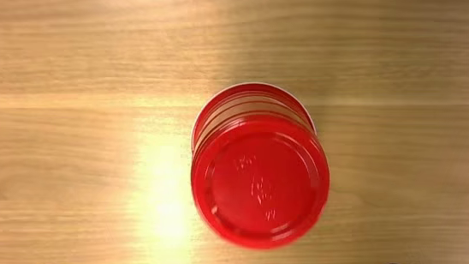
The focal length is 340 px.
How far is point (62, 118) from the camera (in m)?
0.260
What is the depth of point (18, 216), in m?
0.285
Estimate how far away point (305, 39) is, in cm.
23.3
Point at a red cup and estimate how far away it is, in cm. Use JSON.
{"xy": [261, 168], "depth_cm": 14.5}
